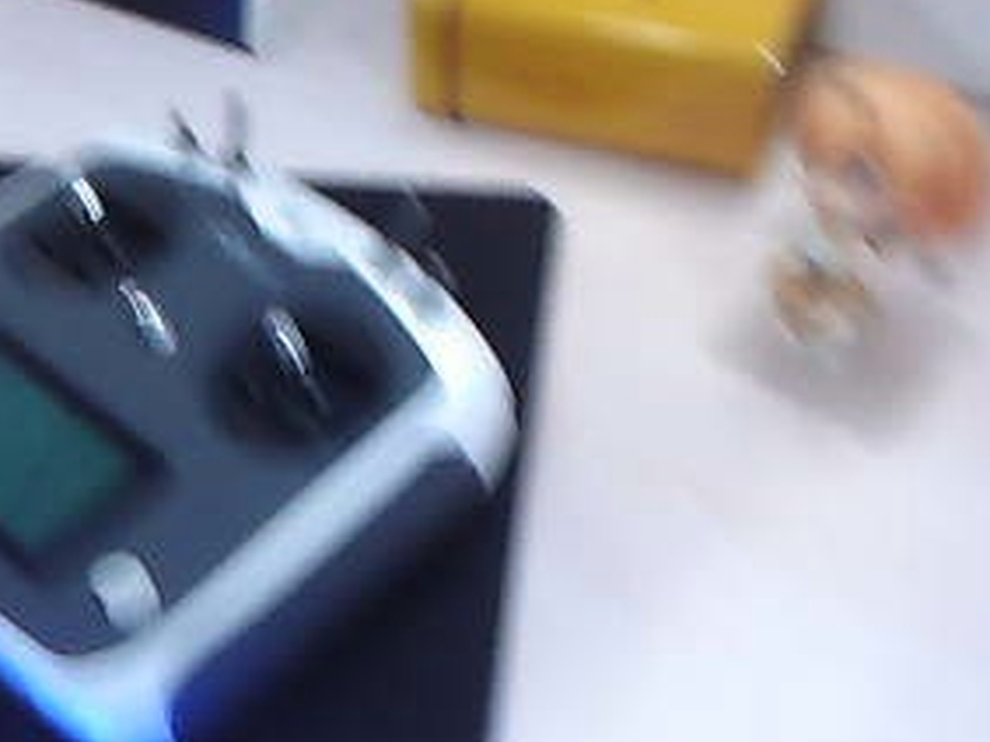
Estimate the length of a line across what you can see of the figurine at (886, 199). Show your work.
Actual size ≈ 7.6 cm
Edge pixels: (868, 322), (906, 70)
Size in the image = √((906 - 868)² + (322 - 70)²) = 255 px
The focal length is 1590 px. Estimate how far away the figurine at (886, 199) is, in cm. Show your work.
Distance from the camera = focal length × actual size / size in the image = 1590 × 7.6 / 255 = 47.4 cm
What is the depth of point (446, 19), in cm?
55.5
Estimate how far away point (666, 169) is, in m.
0.572
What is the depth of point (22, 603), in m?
0.382
